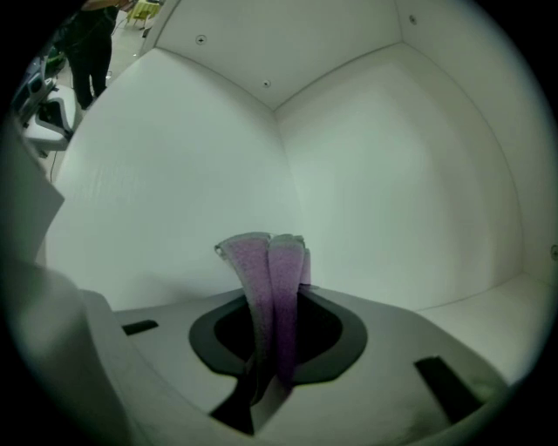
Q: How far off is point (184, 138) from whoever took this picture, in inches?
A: 4 inches
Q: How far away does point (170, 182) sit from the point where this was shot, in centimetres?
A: 8 centimetres
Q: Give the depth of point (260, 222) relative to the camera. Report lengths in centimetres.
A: 14 centimetres
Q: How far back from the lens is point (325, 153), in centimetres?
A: 18 centimetres
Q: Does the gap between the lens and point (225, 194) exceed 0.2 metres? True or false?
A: False
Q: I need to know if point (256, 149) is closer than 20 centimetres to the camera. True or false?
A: True
